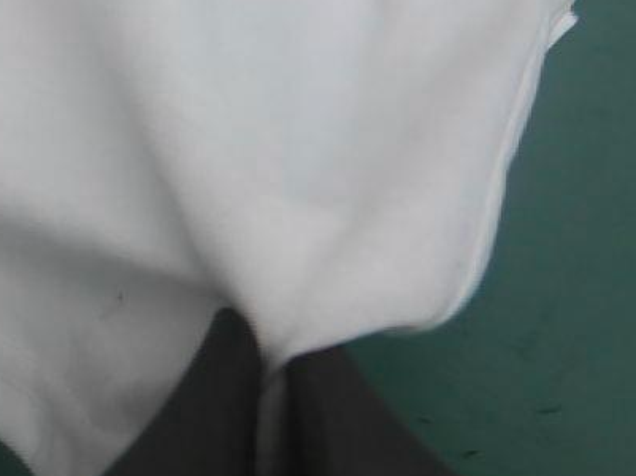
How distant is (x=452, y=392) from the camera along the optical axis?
30.6 centimetres

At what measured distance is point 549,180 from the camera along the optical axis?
29.6 cm

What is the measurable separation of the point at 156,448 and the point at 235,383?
1.5 cm

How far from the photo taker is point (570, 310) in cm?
30.1

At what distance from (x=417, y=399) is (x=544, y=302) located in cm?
5.9

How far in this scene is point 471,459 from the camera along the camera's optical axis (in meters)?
0.308

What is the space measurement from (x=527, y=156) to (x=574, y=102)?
0.026 metres

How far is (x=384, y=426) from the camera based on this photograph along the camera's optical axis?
0.284 feet

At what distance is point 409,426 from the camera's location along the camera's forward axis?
1.009 feet

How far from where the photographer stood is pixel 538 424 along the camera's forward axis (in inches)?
12.05

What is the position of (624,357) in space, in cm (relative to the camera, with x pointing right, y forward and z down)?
(11.0, 30.2, 4.2)

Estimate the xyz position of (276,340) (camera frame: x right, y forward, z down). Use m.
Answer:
(-0.006, 0.110, 0.014)

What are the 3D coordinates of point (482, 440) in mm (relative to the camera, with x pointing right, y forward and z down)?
(60, 308, 74)

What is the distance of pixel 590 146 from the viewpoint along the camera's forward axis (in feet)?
0.963

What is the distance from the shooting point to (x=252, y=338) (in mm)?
109

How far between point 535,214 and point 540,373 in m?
0.058

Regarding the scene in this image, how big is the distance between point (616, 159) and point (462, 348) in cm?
8.9
